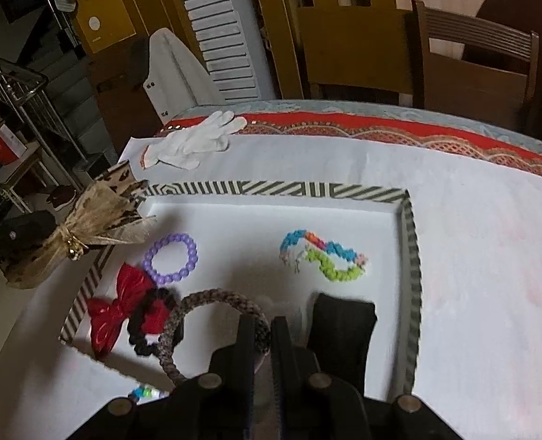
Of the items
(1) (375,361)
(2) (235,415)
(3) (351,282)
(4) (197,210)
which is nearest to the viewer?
(2) (235,415)

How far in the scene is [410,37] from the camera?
0.62m

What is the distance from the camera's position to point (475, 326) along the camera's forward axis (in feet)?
0.65

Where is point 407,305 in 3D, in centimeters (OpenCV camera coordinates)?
(11.4, 6.8, 21.4)

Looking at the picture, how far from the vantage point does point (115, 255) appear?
1.043 feet

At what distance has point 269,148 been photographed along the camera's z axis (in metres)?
0.42

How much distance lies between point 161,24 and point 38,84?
124.4 cm

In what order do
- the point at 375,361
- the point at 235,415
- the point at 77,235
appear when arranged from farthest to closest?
the point at 375,361, the point at 77,235, the point at 235,415

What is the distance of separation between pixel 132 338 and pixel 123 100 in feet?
3.31

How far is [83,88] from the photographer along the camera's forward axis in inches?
86.66

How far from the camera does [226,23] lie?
840 mm

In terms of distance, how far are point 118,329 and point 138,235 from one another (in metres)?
0.13

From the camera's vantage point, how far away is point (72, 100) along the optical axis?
2123 millimetres

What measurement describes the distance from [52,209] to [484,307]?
8.896 ft

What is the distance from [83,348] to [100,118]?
2.51m

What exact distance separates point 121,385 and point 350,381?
0.21 m

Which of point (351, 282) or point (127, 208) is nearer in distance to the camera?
point (127, 208)

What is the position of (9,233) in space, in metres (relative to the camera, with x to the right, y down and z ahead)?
(-0.163, 0.003, 0.125)

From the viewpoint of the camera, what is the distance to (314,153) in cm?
39.2

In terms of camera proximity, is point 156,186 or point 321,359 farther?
point 156,186

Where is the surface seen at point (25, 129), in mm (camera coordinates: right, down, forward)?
(-2171, -899, 1801)

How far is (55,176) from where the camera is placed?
2080mm

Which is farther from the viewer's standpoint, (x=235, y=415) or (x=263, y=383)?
(x=263, y=383)
